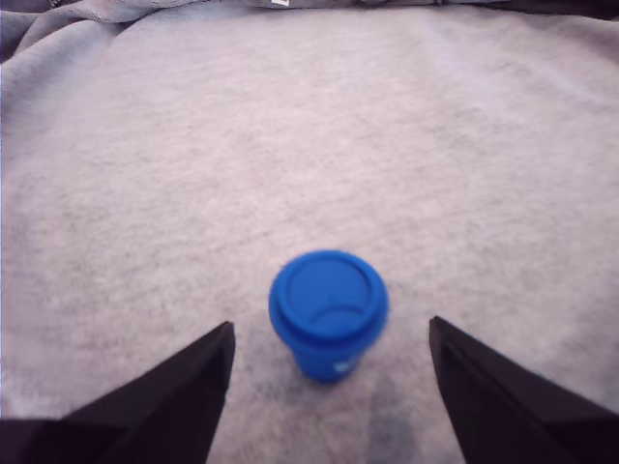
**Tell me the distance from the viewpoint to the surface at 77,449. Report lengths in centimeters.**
It's roughly 6.4 cm from the lens.

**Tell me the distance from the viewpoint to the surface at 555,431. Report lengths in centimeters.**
It's roughly 7.2 cm from the lens.

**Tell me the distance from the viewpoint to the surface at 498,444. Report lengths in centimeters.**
It's roughly 9.1 cm from the lens.

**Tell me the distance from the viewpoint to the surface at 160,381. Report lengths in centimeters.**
It's roughly 9.5 cm from the lens.

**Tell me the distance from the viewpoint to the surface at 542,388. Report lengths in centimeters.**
It's roughly 8.7 cm from the lens.

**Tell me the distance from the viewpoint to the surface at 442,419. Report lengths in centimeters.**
It's roughly 16.1 cm from the lens.

